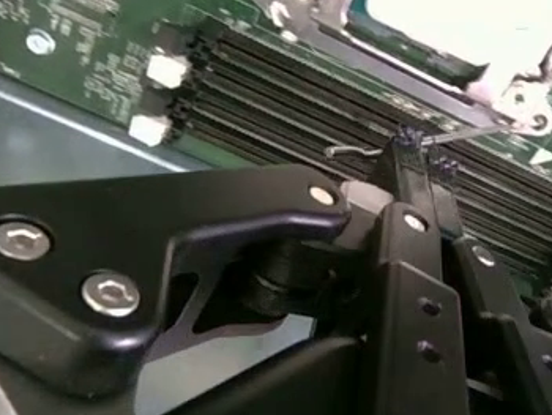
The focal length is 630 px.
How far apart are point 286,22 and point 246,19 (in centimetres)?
1.3

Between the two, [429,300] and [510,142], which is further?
[510,142]

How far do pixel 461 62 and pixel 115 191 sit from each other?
0.119 m

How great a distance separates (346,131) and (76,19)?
86 millimetres

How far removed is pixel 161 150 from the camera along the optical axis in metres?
0.210

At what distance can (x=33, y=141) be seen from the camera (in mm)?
194

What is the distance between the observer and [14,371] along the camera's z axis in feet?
0.242

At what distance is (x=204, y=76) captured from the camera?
189 mm

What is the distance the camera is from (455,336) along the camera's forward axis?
8.5 centimetres

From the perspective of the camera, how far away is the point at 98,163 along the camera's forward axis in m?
0.198

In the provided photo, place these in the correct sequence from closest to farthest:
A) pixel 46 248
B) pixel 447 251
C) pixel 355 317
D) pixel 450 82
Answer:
pixel 46 248 → pixel 355 317 → pixel 447 251 → pixel 450 82

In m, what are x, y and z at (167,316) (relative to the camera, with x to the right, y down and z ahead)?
(-0.016, 0.016, 0.094)

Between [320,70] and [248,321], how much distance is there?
0.334ft

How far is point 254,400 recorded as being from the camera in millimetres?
73

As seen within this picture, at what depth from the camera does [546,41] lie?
0.545ft

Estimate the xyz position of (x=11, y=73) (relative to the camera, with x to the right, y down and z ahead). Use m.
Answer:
(-0.081, -0.041, 0.207)

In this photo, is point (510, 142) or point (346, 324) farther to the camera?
point (510, 142)

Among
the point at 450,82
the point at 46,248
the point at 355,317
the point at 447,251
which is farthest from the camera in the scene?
the point at 450,82

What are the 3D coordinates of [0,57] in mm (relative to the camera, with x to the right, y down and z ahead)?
(-84, -46, 205)

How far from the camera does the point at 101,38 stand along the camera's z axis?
0.196 metres

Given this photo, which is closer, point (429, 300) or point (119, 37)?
point (429, 300)

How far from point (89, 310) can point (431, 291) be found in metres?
0.049
